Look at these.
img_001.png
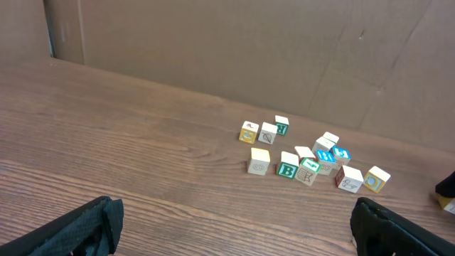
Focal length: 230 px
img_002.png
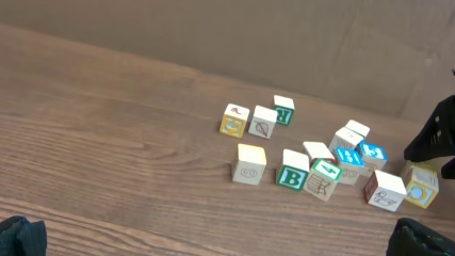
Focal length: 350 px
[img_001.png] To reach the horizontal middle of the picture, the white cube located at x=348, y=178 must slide left.
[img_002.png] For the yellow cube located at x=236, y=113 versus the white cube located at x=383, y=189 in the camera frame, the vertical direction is up.
